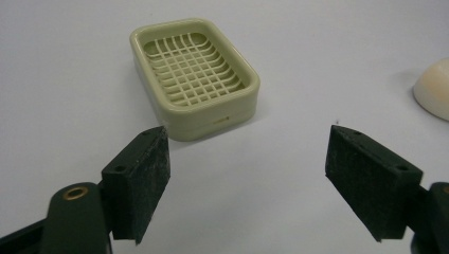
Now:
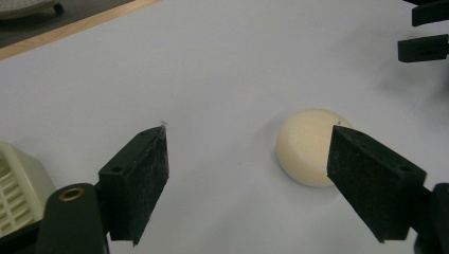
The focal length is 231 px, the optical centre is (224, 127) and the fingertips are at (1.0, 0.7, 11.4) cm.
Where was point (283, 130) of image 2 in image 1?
[429, 70]
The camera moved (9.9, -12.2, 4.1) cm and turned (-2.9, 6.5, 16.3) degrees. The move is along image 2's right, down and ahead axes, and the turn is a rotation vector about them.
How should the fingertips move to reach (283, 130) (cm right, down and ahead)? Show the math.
Same point in image 1: (429, 70)
Lens distortion: small
Without the rotation = (429, 70) rotated by (2.9, -6.5, -16.3) degrees = (366, 14)
Disparity in y = 14 − 130 = -116 px
Pixels from centre = 14 − 127 = -113 px
Depth = (focal length × move down − pixels from centre × move ahead) / disparity = (231 × (-12.2) − (-113) × 4.1) / (-116) = (-2818.2 − (-463.3)) / (-116) = -2354.9 / (-116) = 20.3 cm
Right of the camera = (x − centre x) × depth / focal length = (283 − 224) × 20.3 / 231 = 5.2 cm
Down from the camera = (y − centre y) × depth / focal length = (130 − 127) × 20.3 / 231 = 0.3 cm
From the fingertips = (right, down, depth) − fingertips = (5.2, 0.3, 20.3) − (1.0, 0.7, 11.4) = (4.2, -0.4, 8.9) cm
Between the fingers? no
